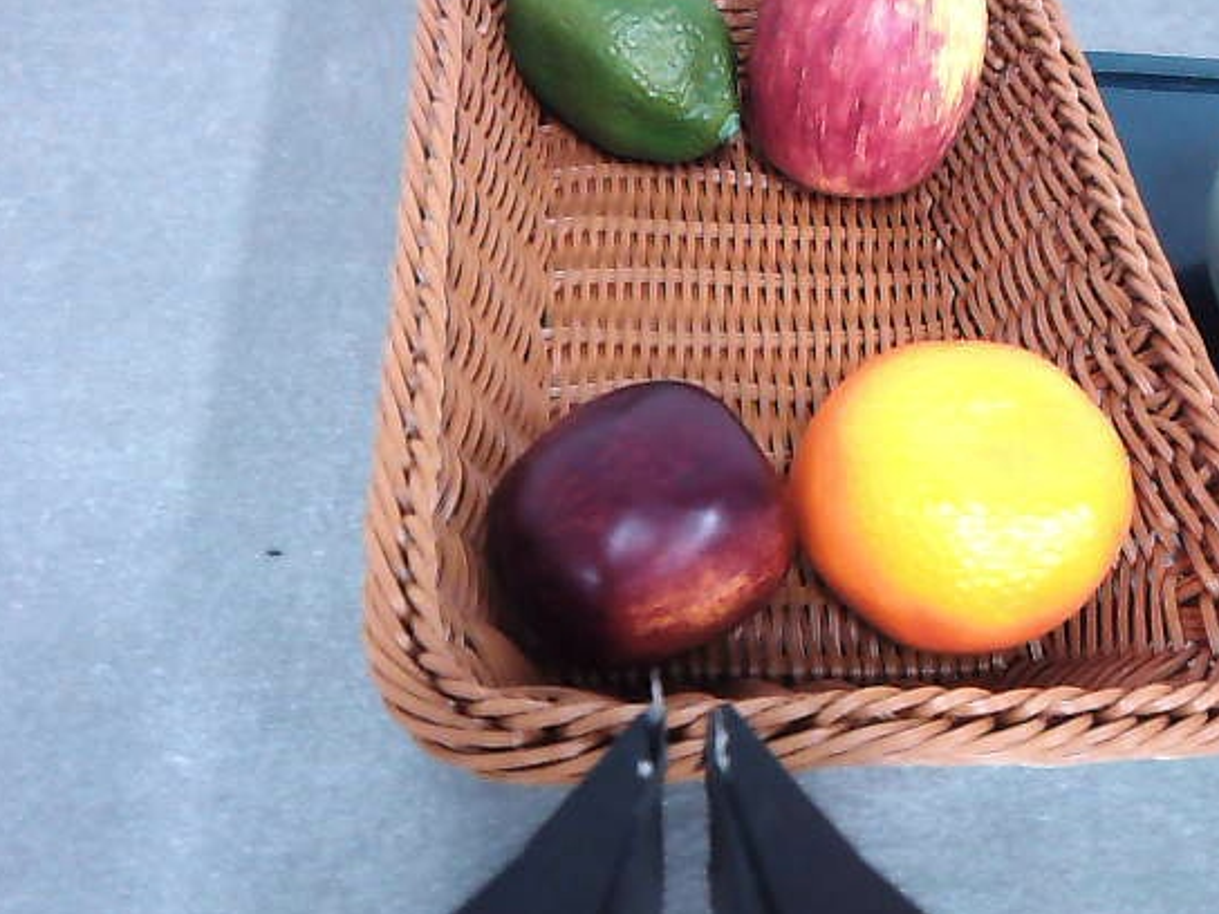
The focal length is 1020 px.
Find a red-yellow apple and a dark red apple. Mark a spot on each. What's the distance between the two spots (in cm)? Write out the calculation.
Red-yellow apple: pixel (868, 75), depth ≈ 28.9 cm
Dark red apple: pixel (635, 523), depth ≈ 20.5 cm
Difference across the image ≈ 13.9 cm
Depth difference = 28.9 - 20.5 = 8.4 cm
Distance = √(difference across the image² + depth difference²) = √(13.9² + 8.4²) = 16.2 cm
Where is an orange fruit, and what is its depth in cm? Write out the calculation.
Location: (960, 496)
Edges: (846, 379), (1077, 610)
Size in the image = √((1077 - 846)² + (610 - 379)²) = 327 px
Real size ≈ 7.3 cm
Depth = focal length · real size / size in the image = 1020 · 7.3 / 327 = 22.8 cm
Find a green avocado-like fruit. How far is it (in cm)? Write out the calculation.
Location: (619, 54)
Edges: (516, 61), (736, 61)
Size in the image = 736 - 516 = 220 px
Real size ≈ 7.0 cm
Depth = focal length · real size / size in the image = 1020 · 7.0 / 220 = 32.5 cm
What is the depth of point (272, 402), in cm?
29.1
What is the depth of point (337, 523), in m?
0.274
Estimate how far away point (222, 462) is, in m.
0.279
